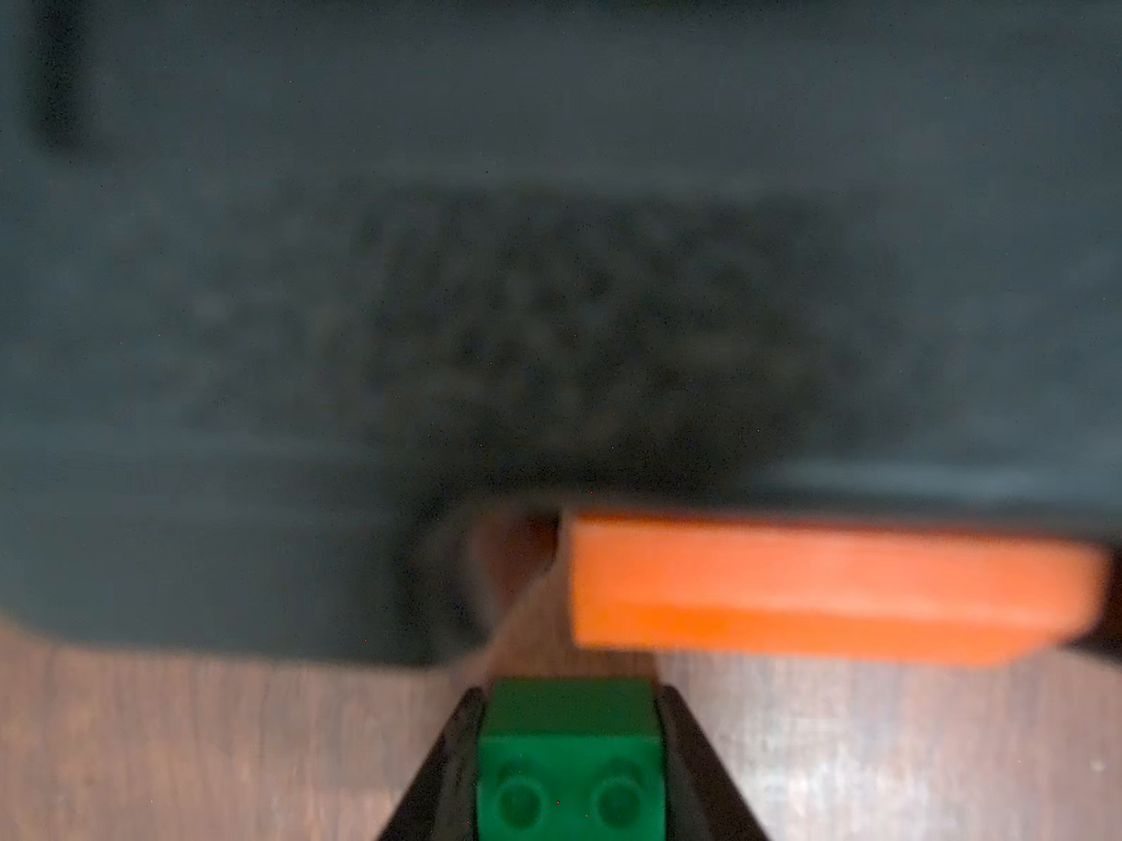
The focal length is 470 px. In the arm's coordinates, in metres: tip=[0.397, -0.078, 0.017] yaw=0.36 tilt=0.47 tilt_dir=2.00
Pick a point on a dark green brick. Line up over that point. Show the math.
Dark green brick: at (571, 772)
Spot straight below the gripper: (575, 700)
Offset right in the image ≈ -0.001 m
Offset up in the image ≈ -0.005 m
Image right, in the arm's axes = (cos(yaw), sin(yaw)) = (cos(0.36), sin(0.36)) = (0.936, 0.352)
Image up, in the arm's axes = (-sin(yaw), cos(yaw)) = (-0.352, 0.936)
Move = offset right × image right + offset up × image up = -0.001 × (0.936, 0.352) + (-0.005) × (-0.352, 0.936) = (0.001, -0.005) m
New position = tip + move = (0.397, -0.078) + (0.001, -0.005) = (0.398, -0.083) m
Length of the move = √(0.001² + (-0.005)²) = 0.005 m
Lined up to begin with (within 0.02 m)? 0.005 < 0.02, so yes
